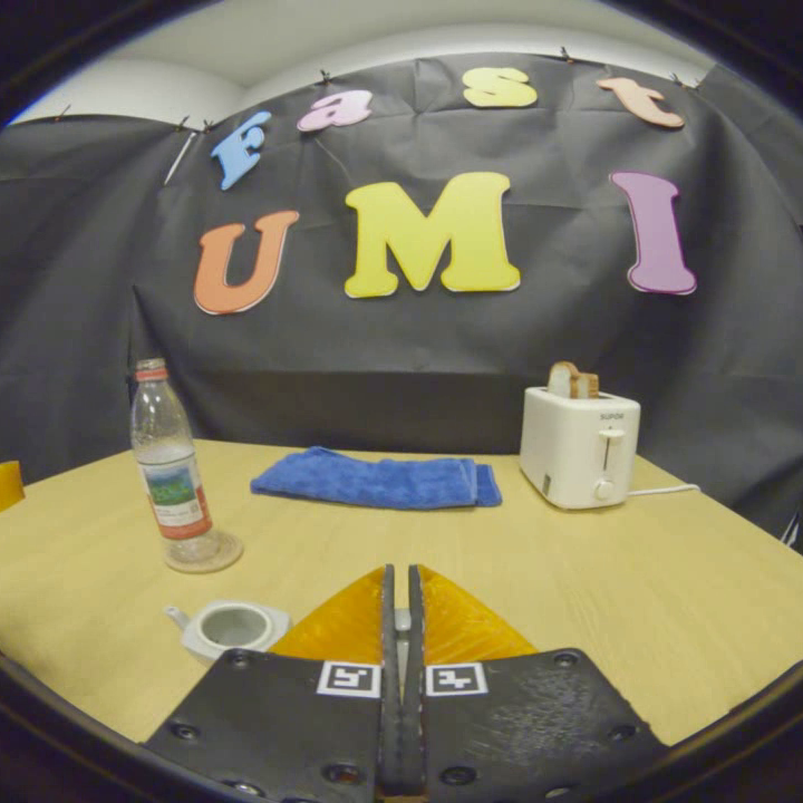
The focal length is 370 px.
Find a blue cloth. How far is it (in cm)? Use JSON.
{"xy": [316, 475], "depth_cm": 57.6}
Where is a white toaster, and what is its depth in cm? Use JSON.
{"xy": [578, 431], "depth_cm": 43.4}
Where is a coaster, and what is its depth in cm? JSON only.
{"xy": [231, 548], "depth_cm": 36.6}
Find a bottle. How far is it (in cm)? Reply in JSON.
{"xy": [162, 442], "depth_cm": 28.1}
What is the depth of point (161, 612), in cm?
23.8
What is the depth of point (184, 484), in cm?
30.1
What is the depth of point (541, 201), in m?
0.546
